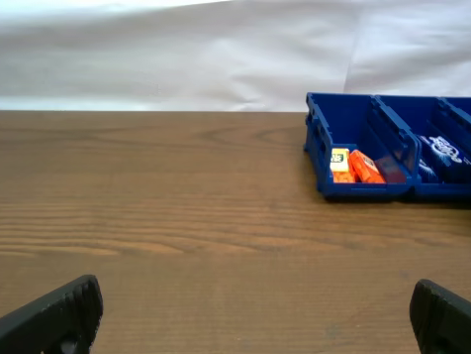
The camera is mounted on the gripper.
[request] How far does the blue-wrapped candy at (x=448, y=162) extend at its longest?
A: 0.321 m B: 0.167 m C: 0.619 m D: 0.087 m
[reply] D: 0.087 m
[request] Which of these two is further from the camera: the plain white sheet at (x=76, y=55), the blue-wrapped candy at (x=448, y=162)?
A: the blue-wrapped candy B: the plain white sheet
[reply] B: the plain white sheet
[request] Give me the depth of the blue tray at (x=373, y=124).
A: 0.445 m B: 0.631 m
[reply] A: 0.445 m
